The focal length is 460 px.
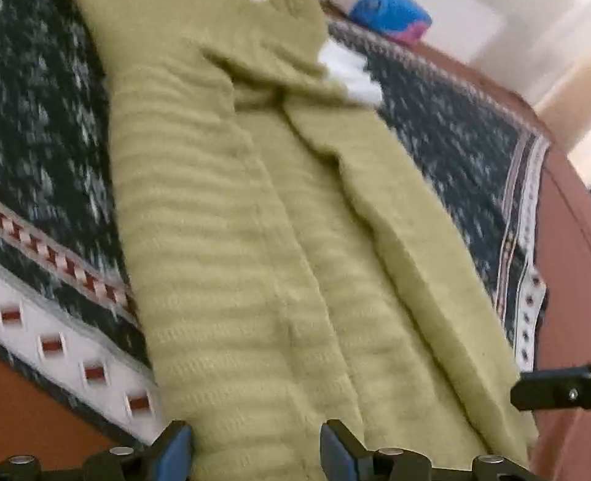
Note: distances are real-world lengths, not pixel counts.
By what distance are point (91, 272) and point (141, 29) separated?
169 millimetres

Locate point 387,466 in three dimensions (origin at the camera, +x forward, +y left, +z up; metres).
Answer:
(0.092, -0.022, -0.049)

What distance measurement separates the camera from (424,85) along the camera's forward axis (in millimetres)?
511

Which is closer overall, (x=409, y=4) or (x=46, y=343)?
(x=46, y=343)

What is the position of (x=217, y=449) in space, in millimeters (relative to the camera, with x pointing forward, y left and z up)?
(144, 26, -71)

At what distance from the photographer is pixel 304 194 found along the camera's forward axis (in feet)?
0.846

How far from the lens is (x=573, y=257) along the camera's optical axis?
0.477 meters

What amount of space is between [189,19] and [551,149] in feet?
2.162

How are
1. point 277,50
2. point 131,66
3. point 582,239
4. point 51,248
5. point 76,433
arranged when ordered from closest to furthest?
1. point 76,433
2. point 51,248
3. point 131,66
4. point 277,50
5. point 582,239

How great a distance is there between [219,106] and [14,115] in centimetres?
11.4

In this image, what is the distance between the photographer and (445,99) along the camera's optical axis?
52.2 cm

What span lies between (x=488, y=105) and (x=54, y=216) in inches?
24.42

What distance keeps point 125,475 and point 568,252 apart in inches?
21.10

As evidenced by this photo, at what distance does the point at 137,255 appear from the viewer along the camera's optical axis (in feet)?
0.587

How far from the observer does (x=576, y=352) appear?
0.361 meters

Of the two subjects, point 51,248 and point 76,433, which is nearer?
point 76,433

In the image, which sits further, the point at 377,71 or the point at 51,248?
the point at 377,71

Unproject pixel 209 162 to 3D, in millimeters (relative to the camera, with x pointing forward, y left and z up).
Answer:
(218, 41, 38)

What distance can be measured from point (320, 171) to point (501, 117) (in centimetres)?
48.1

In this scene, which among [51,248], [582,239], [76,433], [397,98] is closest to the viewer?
[76,433]

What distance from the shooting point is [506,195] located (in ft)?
1.464

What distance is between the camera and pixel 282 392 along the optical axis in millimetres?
170

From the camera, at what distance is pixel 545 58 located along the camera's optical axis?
0.770 metres
